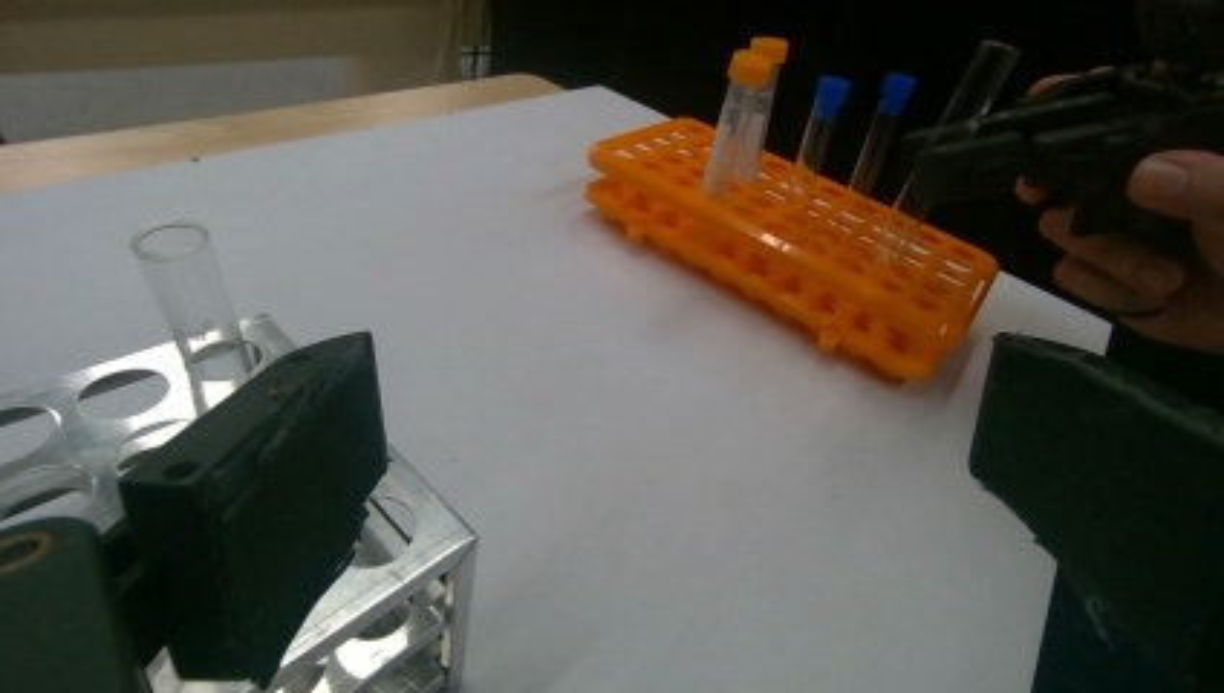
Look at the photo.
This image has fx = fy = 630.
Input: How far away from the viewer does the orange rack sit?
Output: 13.5 inches
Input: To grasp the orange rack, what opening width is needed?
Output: 3.3 inches
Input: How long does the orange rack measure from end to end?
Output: 9.3 inches
